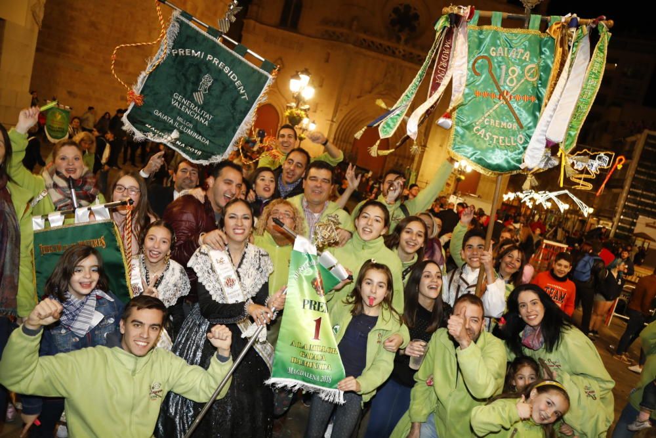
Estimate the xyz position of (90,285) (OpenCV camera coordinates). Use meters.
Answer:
(-1.59, 0.44, 3.14)

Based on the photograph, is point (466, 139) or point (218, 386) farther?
point (466, 139)

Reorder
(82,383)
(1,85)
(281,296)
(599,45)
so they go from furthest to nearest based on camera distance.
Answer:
1. (1,85)
2. (599,45)
3. (281,296)
4. (82,383)

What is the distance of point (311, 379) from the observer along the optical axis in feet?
9.91

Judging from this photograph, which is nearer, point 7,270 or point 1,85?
point 7,270

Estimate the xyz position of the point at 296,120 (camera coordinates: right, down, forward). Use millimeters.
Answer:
(-742, -2294, 10945)

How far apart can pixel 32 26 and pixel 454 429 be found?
9.84m

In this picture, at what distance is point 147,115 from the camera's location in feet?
14.2

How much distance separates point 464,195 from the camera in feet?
68.1

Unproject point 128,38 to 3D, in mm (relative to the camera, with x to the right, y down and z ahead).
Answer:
(-5811, -5266, 13703)

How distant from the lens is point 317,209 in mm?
4820

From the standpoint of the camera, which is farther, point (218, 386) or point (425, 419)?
point (425, 419)

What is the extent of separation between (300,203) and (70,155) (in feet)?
6.99

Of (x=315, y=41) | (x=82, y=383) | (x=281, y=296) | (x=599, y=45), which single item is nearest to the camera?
(x=82, y=383)

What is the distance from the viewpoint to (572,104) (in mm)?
3930

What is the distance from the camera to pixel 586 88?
157 inches

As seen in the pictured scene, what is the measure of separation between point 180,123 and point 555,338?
380 cm

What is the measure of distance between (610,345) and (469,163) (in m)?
7.96

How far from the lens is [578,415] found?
3.61 metres

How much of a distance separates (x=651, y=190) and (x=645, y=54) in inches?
963

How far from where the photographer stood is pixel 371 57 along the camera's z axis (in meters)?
25.6

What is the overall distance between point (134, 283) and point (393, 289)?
6.61ft

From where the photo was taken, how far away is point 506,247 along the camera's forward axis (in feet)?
17.4
